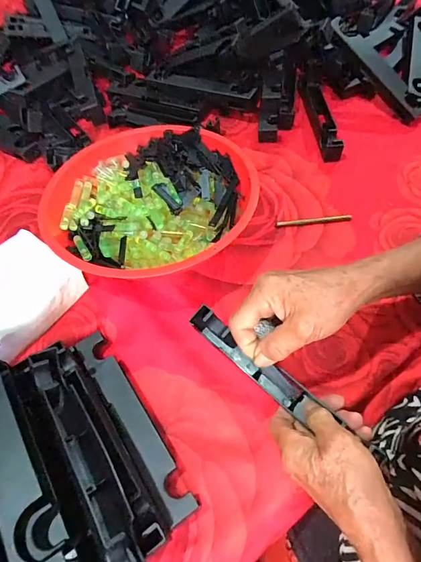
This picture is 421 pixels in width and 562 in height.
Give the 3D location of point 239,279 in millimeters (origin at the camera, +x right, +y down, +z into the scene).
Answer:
(34, -1, 436)

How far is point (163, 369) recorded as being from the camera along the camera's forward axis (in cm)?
37.6

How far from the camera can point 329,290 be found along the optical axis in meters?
0.284

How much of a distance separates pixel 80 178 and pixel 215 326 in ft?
0.910

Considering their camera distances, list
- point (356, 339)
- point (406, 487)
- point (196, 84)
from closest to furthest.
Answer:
point (406, 487), point (356, 339), point (196, 84)

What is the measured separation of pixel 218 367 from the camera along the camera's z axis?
1.230 ft

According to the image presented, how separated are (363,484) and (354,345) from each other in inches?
6.57

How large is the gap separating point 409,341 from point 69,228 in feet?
1.309

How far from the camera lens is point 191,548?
298mm

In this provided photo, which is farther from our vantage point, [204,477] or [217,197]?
[217,197]

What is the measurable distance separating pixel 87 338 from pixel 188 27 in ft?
2.235

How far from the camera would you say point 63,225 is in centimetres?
44.6

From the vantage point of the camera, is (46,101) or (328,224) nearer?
(328,224)

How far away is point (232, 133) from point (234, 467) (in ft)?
1.651

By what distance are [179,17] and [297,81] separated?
0.316 meters

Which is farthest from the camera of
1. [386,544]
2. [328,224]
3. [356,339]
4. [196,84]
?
[196,84]

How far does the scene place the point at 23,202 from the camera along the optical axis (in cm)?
56.0

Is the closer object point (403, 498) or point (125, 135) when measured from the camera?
point (403, 498)

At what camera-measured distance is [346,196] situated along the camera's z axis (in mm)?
511

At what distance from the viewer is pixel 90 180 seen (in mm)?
488

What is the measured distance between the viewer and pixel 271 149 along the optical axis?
1.927 feet

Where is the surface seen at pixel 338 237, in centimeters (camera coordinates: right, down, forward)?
(16.1, -5.5, 47.3)

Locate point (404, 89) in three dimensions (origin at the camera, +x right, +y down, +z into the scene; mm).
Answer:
(304, -300, 587)
